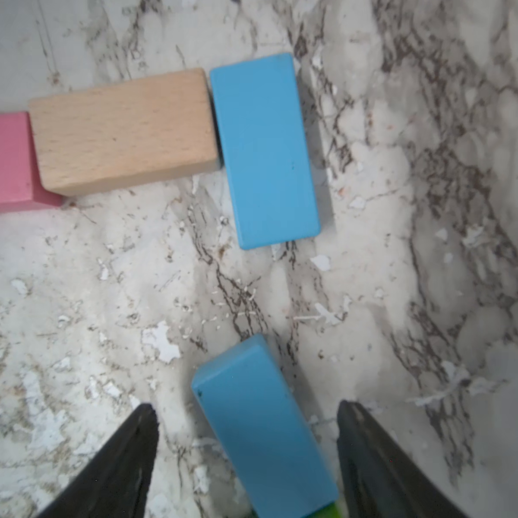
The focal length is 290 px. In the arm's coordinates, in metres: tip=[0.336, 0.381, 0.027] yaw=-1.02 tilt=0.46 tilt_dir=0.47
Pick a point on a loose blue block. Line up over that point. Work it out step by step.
Loose blue block: at (260, 421)
Where the gripper would land: (242, 415)
Error right in the image ~ 0.006 m
Error up in the image ~ -0.001 m
Image right, in the arm's axes = (cos(yaw), sin(yaw)) = (cos(-1.02), sin(-1.02)) = (0.523, -0.852)
Image up, in the arm's axes = (-sin(yaw), cos(yaw)) = (0.852, 0.523)
Move = error right * image right + error up * image up = 0.006 * (0.523, -0.852) + (-0.001) * (0.852, 0.523) = (0.002, -0.006) m
Target = tip + move = (0.336, 0.381) + (0.002, -0.006) = (0.338, 0.375) m
Distance to move = sqrt(0.002**2 + (-0.006)**2) = 0.006 m
Lined up to begin with (within 0.02 m)? 0.006 < 0.02, so yes
